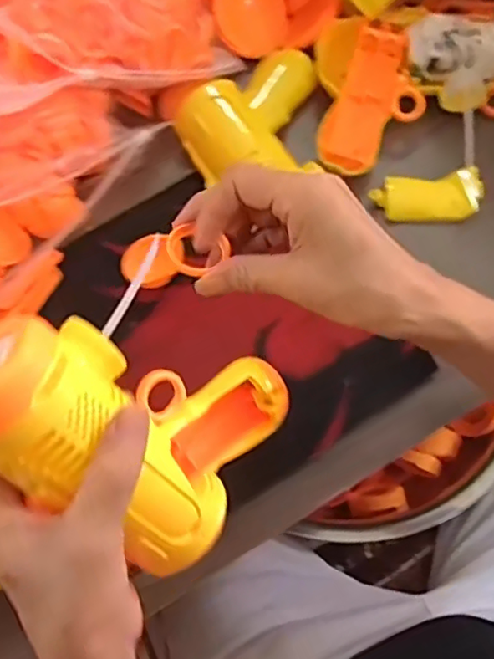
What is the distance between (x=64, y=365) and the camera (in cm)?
23.1

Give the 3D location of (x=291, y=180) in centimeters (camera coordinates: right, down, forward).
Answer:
(2.1, -7.1, 29.1)

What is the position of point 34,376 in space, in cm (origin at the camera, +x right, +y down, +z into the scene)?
(-8.0, 1.8, 21.9)

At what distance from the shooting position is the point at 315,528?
0.541 metres

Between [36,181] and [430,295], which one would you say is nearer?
[430,295]

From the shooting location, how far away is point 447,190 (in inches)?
17.59

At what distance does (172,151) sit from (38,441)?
32.1 cm

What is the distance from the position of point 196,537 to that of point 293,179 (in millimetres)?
177

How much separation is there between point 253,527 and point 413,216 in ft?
0.857

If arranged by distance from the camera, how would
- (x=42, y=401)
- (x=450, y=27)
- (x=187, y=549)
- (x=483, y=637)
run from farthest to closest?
1. (x=450, y=27)
2. (x=483, y=637)
3. (x=187, y=549)
4. (x=42, y=401)

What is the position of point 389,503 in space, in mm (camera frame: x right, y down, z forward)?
(143, 175, 575)

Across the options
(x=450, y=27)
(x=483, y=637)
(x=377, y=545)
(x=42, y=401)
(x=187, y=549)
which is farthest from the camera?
(x=377, y=545)

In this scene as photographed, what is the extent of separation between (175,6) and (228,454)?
329 mm

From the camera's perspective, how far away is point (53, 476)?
22.8cm

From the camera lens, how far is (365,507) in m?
0.582

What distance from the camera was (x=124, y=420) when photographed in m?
0.231

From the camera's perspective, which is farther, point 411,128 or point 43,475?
point 411,128

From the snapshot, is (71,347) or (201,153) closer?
(71,347)

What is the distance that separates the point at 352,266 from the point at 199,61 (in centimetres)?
26.3

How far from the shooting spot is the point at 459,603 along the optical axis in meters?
0.454

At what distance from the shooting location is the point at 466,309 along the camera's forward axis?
294mm

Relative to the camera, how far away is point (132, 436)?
232 millimetres

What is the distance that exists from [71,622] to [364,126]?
383mm
